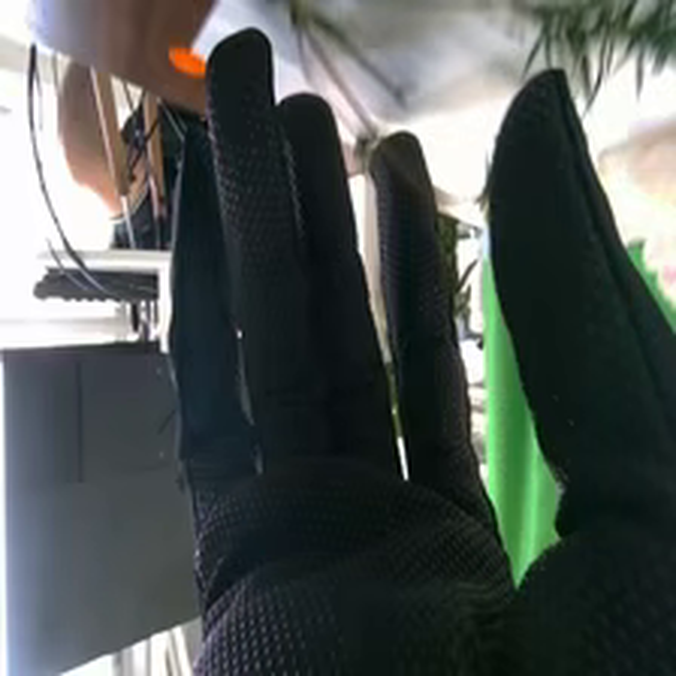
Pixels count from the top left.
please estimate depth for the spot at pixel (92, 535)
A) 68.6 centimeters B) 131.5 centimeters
A) 68.6 centimeters
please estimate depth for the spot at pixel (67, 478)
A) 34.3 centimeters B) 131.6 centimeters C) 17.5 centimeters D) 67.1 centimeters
D) 67.1 centimeters
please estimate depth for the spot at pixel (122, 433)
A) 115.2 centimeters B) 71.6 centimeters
B) 71.6 centimeters
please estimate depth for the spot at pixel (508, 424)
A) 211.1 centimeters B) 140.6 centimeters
B) 140.6 centimeters
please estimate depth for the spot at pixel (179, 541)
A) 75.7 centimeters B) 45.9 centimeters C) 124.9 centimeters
A) 75.7 centimeters
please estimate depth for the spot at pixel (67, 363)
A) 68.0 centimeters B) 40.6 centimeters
A) 68.0 centimeters
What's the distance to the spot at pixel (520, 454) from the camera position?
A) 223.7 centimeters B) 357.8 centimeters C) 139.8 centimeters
C) 139.8 centimeters
